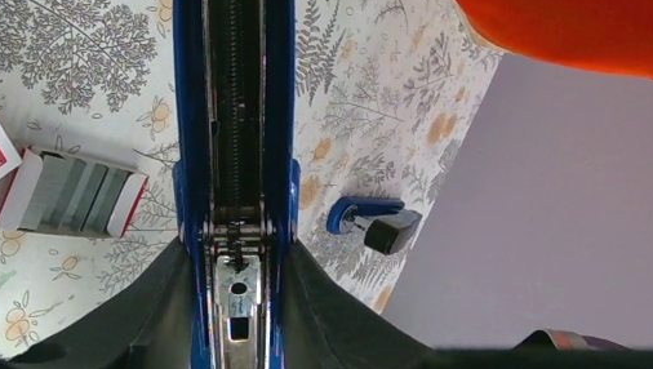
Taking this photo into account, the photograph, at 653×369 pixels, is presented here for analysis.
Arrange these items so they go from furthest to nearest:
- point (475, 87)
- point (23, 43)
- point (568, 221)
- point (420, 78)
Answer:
point (568, 221)
point (475, 87)
point (420, 78)
point (23, 43)

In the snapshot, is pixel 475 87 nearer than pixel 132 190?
No

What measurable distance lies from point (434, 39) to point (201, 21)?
463 millimetres

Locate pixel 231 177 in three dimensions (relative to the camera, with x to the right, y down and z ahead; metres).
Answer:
(-0.021, -0.002, 0.121)

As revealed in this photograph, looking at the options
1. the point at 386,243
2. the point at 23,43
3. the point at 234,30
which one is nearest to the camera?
the point at 234,30

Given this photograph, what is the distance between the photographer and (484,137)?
31.26 inches

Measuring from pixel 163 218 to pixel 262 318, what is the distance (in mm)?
205

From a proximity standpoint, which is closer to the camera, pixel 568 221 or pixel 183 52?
pixel 183 52

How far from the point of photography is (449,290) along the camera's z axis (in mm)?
801

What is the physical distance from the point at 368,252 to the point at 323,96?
0.855 ft

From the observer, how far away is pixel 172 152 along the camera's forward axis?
1.012ft

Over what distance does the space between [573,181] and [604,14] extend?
15.82 inches

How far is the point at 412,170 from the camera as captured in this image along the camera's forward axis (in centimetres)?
63.8

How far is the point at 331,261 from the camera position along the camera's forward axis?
0.559m

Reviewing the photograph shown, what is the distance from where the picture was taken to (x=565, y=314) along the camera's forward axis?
737 millimetres

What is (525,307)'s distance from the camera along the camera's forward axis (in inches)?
29.81

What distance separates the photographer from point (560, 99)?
2.482 feet

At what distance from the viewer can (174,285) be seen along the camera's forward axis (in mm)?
102

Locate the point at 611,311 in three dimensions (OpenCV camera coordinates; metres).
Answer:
(0.335, 0.152, 0.716)

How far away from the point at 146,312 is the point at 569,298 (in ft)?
2.411

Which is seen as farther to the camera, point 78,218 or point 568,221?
point 568,221

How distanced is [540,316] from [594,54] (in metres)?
0.466

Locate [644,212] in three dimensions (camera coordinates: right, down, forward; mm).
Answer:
(369, 32, 709)
